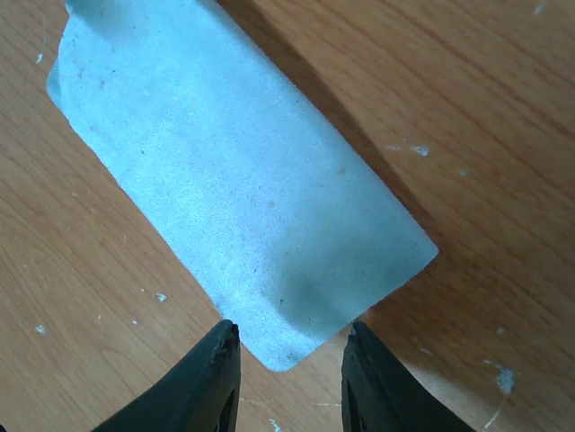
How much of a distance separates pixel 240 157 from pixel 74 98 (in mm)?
77

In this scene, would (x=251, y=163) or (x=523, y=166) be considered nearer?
(x=523, y=166)

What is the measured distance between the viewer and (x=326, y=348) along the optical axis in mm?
106

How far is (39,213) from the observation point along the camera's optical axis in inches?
6.21

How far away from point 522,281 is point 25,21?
0.19 metres

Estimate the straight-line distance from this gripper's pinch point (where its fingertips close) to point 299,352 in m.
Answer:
0.02

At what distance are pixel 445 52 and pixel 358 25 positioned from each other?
0.02 meters

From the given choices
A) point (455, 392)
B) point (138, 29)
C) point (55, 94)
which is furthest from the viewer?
point (55, 94)

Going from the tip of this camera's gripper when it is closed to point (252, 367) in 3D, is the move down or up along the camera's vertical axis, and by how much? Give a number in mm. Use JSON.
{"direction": "down", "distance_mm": 20}

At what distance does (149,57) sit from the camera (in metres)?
0.11

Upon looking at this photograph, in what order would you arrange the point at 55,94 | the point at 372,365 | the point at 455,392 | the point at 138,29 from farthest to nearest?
the point at 55,94 > the point at 138,29 > the point at 455,392 > the point at 372,365

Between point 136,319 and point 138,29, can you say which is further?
point 136,319

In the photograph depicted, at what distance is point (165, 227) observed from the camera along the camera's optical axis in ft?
0.41

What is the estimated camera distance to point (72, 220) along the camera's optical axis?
0.487 feet

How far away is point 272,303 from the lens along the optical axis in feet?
0.36

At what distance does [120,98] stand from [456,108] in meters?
0.11

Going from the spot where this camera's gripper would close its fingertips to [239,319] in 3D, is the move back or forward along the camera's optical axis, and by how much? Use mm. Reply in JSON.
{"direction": "forward", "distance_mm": 21}

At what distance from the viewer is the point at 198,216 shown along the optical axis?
11.7 cm

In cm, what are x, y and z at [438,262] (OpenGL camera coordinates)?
(3.8, -1.2, -8.8)

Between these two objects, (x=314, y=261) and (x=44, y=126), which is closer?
(x=314, y=261)

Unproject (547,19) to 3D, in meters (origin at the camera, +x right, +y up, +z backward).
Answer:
(0.052, 0.039, -0.070)

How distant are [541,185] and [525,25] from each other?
0.110 ft

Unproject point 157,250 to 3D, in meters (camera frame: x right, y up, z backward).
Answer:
(-0.048, -0.013, -0.129)

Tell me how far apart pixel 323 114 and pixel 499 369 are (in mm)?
78

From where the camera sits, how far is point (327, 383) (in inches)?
4.25

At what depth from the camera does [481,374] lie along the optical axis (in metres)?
0.09

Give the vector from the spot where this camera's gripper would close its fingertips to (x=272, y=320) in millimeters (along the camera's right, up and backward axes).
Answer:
(-6, -1, -16)
